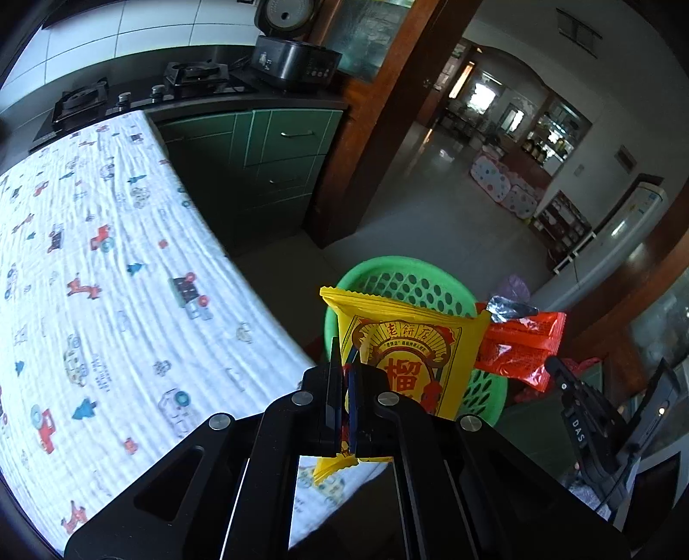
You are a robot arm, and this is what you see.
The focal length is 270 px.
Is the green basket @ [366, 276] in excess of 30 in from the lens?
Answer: No
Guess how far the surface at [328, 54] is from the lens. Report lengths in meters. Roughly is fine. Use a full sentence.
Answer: The depth of the surface at [328, 54] is 0.66 m.
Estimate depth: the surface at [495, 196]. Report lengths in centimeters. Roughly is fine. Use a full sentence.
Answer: In camera coordinates, the surface at [495, 196] has a depth of 308 cm.
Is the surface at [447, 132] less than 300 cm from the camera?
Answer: No
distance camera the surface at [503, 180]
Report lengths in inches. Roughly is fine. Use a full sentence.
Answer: From the viewpoint of this photo, the surface at [503, 180] is 116 in away.
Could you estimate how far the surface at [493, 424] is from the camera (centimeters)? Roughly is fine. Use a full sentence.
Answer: From the lens, the surface at [493, 424] is about 25 cm away.
